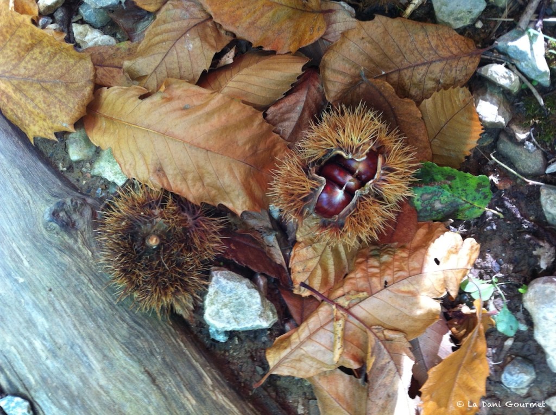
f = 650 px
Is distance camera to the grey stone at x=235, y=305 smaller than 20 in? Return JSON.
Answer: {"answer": true}
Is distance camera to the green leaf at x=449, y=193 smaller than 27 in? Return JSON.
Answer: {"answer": true}
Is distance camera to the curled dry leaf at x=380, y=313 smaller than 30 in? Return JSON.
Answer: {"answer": true}
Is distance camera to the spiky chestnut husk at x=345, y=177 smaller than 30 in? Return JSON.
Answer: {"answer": true}
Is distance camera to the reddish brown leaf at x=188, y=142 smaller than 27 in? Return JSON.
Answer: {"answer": true}
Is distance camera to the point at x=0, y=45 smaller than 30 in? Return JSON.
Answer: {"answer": true}
